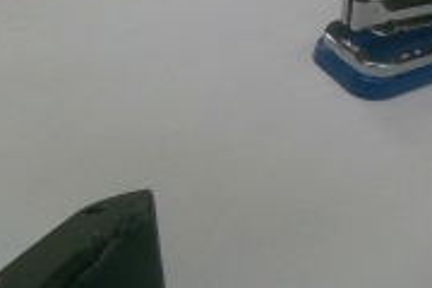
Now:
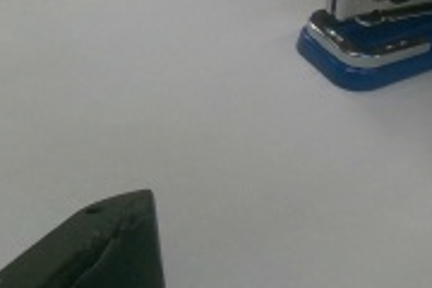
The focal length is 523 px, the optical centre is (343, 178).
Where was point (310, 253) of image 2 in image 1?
[328, 258]
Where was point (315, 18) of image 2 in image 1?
[331, 28]
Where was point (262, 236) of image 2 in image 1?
[281, 242]
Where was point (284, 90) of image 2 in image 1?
[301, 99]
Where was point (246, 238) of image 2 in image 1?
[265, 245]
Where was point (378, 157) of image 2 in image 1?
[393, 164]
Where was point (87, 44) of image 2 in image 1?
[111, 58]
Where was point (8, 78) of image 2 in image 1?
[36, 91]
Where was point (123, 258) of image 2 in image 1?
on the gripper
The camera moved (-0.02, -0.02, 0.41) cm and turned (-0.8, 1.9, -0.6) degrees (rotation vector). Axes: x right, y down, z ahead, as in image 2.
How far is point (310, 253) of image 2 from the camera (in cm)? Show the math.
Same point in image 1: (328, 258)
Lens distortion: small
With the camera's turn undone = (328, 258) rotated by (0.8, -1.9, 0.6) degrees = (310, 250)
Disparity in y = 250 - 253 = -3 px, too small to triangulate
Depth: about 17.8 cm
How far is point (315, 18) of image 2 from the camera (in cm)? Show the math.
Same point in image 1: (331, 28)
Lens distortion: small
With the camera's turn undone = (331, 28) rotated by (0.8, -1.9, 0.6) degrees = (315, 20)
Disparity in y = 20 - 18 = 2 px, too small to triangulate
Depth: about 26.1 cm
